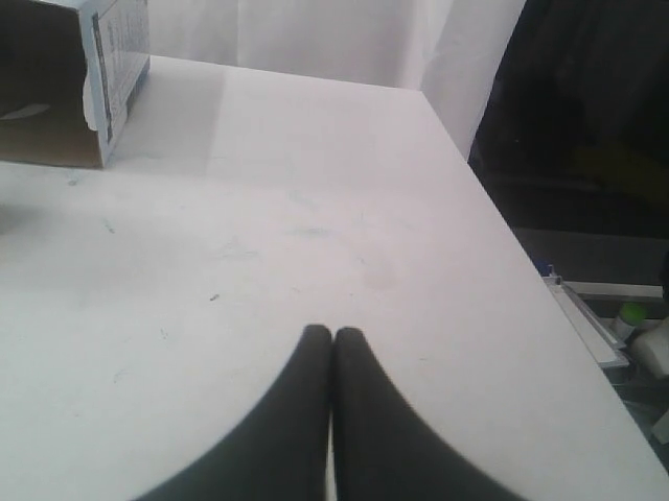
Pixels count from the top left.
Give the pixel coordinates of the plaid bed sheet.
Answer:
no plaid bed sheet in this image
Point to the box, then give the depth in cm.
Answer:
[105, 74], 42.5 cm
